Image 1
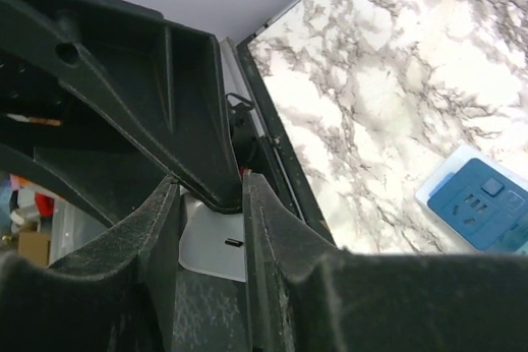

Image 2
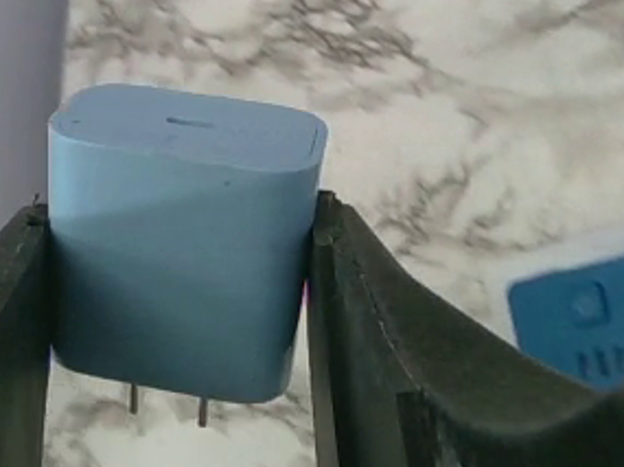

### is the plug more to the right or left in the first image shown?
right

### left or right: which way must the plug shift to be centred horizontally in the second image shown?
right

